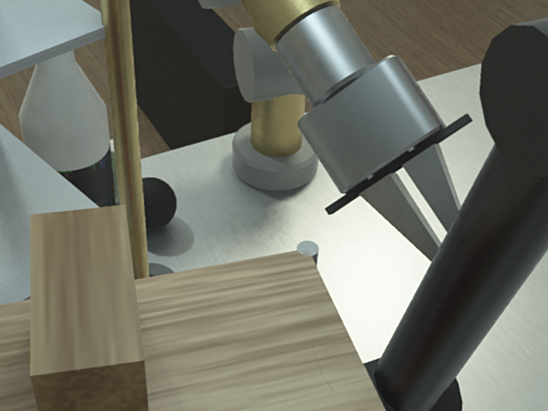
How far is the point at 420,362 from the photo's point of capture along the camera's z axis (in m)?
0.448

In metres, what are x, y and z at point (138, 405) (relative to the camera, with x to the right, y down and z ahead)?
(-0.049, 0.073, 0.308)

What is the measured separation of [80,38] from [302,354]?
0.244 m

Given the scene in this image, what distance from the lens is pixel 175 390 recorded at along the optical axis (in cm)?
35.6

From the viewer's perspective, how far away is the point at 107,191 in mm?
788

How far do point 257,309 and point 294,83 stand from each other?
20.71 inches

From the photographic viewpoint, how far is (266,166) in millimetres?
947

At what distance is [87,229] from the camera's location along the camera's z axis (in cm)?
34.0

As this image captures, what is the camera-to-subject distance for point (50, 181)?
67.6 cm

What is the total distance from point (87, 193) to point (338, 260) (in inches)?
10.81

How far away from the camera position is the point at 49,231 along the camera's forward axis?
13.31 inches

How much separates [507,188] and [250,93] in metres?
0.580

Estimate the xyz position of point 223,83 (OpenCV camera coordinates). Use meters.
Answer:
(-0.115, -0.275, 1.902)

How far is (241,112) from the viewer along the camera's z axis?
6.434ft

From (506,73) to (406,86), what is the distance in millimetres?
271

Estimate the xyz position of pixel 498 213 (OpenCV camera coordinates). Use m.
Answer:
(0.092, 0.003, 0.345)

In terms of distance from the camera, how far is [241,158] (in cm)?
95.9
